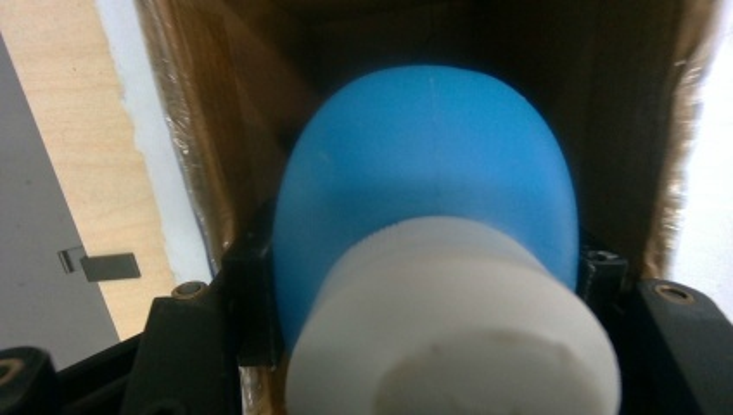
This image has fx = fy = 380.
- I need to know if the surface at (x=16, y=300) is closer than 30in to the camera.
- No
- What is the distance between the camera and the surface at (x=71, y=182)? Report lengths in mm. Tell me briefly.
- From the viewpoint of this photo, the surface at (x=71, y=182) is 278mm away.
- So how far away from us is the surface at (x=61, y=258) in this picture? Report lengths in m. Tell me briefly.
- Looking through the camera, the surface at (x=61, y=258) is about 0.324m away.
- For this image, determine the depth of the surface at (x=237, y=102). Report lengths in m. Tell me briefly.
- In camera coordinates, the surface at (x=237, y=102) has a depth of 0.095m.
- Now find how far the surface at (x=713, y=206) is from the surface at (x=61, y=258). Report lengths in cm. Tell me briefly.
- The real-world distance between the surface at (x=61, y=258) and the surface at (x=713, y=206) is approximately 49.6cm.
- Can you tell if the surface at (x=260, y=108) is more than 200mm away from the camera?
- No
